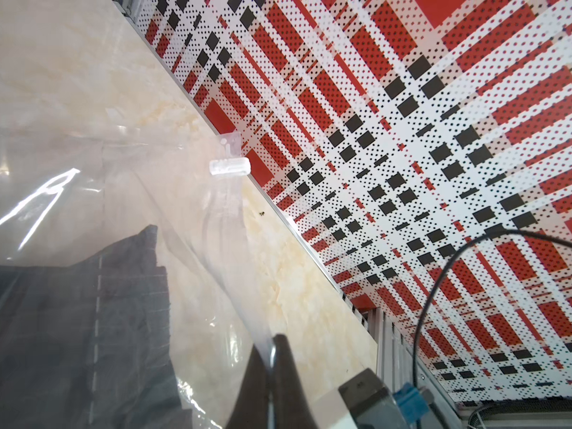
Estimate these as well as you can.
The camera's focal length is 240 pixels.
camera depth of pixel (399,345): 48.7 cm.
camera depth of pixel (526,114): 31.6 cm.
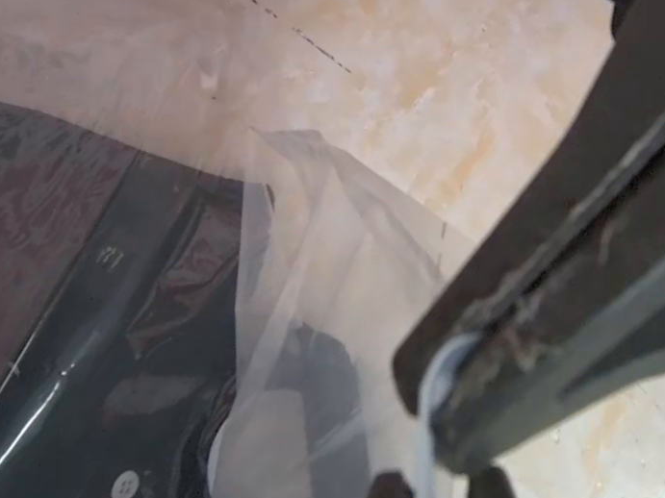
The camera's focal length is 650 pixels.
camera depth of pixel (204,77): 36.5 cm.
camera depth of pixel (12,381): 31.7 cm.
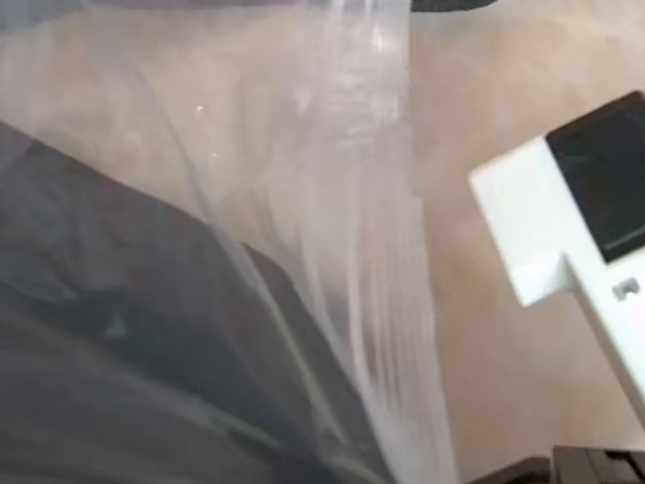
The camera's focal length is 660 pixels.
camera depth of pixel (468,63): 27.1 cm.
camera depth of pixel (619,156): 13.2 cm.
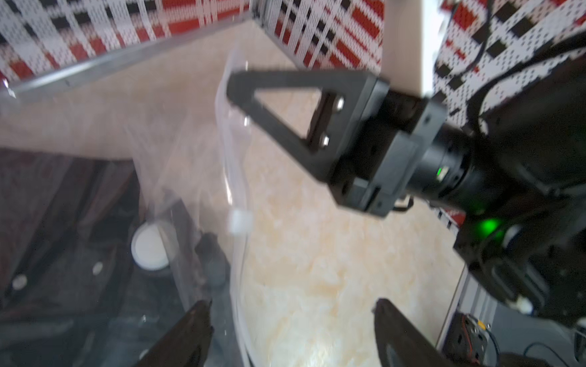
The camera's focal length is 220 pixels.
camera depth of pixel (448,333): 40.2 cm.
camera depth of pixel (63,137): 32.0 cm.
